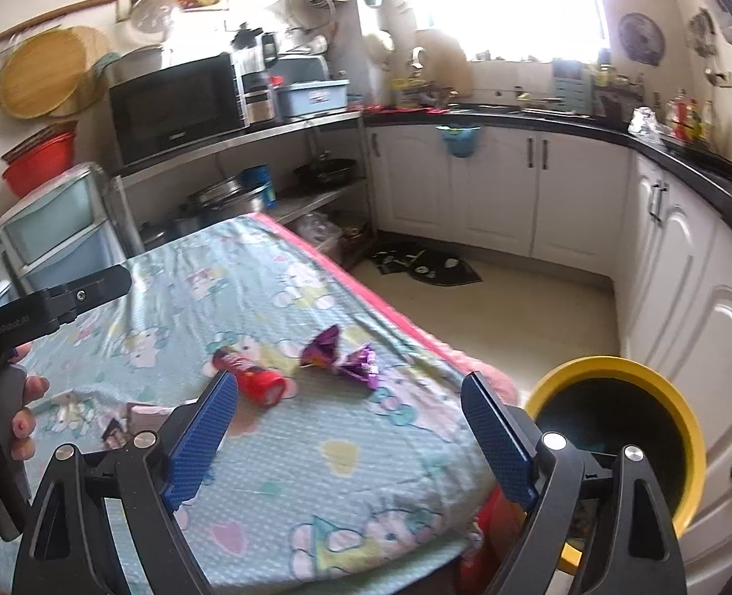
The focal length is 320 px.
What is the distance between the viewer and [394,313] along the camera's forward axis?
0.377 metres

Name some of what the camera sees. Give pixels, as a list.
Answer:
- black plastic handle bar [38,309]

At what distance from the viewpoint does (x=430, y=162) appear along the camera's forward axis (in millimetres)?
1350

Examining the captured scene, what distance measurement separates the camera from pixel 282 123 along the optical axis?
1053 mm

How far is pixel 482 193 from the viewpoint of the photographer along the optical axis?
129.6 cm

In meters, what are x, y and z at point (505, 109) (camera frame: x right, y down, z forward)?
(0.722, -0.941, 1.281)

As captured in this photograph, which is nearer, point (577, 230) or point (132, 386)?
point (132, 386)

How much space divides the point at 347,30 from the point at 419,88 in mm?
566

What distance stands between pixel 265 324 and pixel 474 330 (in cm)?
93.8

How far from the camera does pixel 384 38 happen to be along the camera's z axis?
4.493 feet

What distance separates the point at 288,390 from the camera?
293 mm

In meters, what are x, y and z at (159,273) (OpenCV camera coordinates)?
(-0.424, -0.049, 0.548)

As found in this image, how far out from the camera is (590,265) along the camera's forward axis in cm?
115.3

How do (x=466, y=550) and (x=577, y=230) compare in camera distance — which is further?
(x=577, y=230)

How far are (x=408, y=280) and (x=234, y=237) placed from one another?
97.0cm

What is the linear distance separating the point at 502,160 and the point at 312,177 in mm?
867

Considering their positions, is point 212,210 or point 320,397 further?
point 212,210

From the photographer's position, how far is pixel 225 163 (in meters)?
1.261
